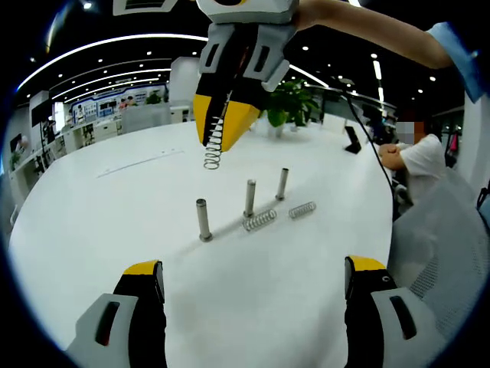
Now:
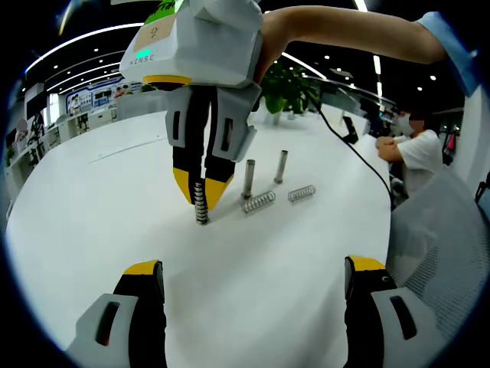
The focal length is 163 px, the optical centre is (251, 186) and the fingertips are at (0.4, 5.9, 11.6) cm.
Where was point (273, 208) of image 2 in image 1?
[275, 226]
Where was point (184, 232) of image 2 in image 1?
[187, 248]
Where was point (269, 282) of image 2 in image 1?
[269, 295]
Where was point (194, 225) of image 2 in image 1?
[197, 241]
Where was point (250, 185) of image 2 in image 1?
[252, 204]
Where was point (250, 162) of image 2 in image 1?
[251, 182]
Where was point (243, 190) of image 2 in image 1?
[246, 209]
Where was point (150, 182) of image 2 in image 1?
[155, 199]
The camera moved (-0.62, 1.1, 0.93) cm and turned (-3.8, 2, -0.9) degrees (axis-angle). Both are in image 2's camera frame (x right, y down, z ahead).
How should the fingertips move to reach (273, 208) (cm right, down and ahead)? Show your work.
Match in image 1: (275, 226)
Lens distortion: small
Corrected for the turn = (275, 226) rotated by (3.8, -2, 0.9) degrees = (268, 215)
Disparity in y = 215 − 208 = 7 px, too small to triangulate
Depth ≈ 22.9 cm
Right of the camera ≈ 3.2 cm
Down from the camera ≈ 3.3 cm
From the fingertips = (right, down, depth) − fingertips = (3.2, 3.3, 22.9) − (0.4, 5.9, 11.6) = (2.8, -2.6, 11.3) cm
Between the fingers? no
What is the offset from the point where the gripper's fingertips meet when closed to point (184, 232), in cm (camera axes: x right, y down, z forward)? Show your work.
Match in image 1: (187, 248)
Lens distortion: too large to triangulate
Depth ≈ 17.3 cm
Right of the camera ≈ -7.9 cm
Down from the camera ≈ 5.4 cm
From the fingertips = (right, down, depth) − fingertips = (-7.9, 5.4, 17.3) − (0.4, 5.9, 11.6) = (-8.3, -0.5, 5.7) cm
Between the fingers? no
